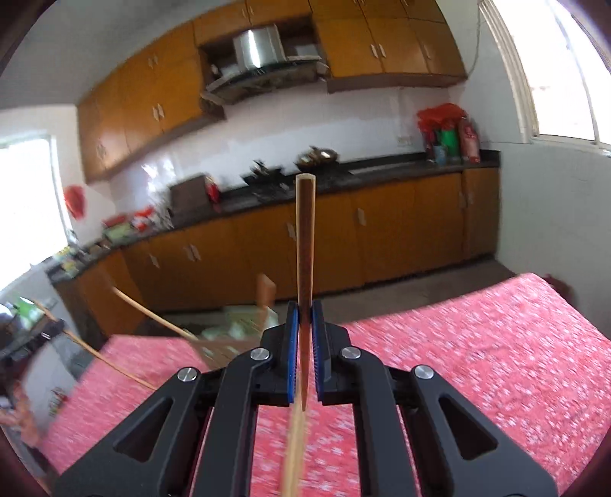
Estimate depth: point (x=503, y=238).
About 4.3 ft
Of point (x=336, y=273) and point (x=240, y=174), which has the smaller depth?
Point (x=336, y=273)
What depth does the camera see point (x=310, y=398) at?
About 1.0 ft
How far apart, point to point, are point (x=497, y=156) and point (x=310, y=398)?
About 5.9 ft
